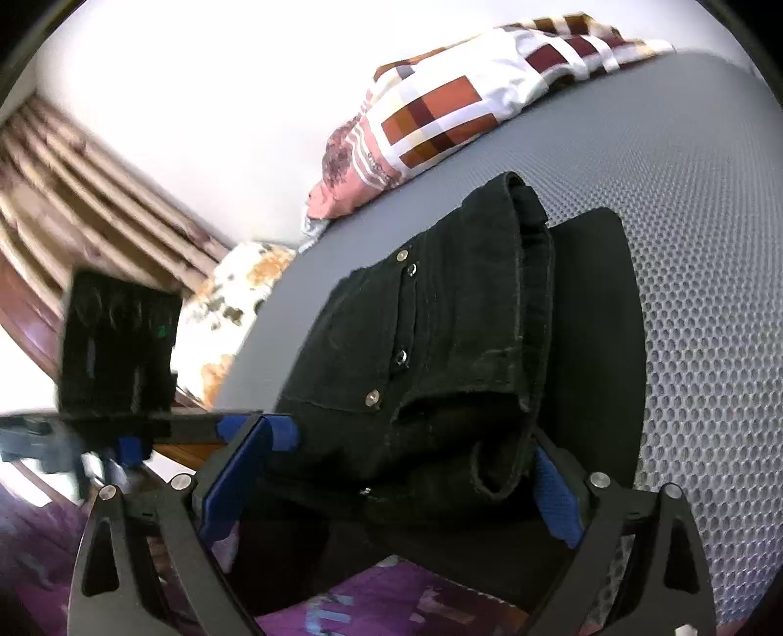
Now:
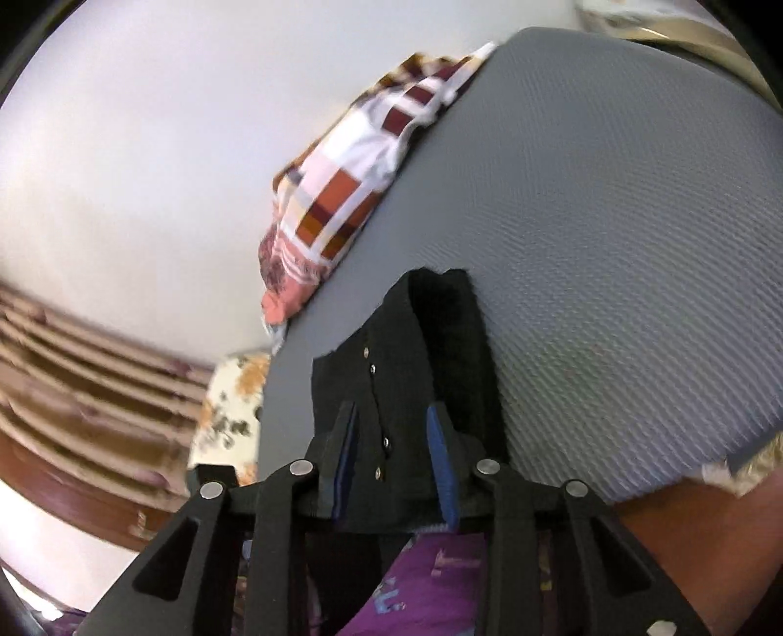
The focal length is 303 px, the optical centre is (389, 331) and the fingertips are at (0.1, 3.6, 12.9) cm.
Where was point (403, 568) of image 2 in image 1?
[370, 592]
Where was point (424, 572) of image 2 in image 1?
[399, 611]
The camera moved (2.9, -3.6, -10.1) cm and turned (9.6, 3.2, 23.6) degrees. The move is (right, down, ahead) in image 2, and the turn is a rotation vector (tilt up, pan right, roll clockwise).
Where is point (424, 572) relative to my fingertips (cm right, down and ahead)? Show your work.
Match in image 1: (399, 611)
Lens distortion: too large to triangulate
Estimated depth ≈ 19.2 cm
Right of the camera ≈ 2.9 cm
Down from the camera ≈ 20.2 cm
Offset = (right, down, depth) − fingertips = (2.9, 20.2, 19.2) − (0.1, 3.6, 12.9) = (2.8, 16.6, 6.3) cm
Would closing now pinch that exact spot? no
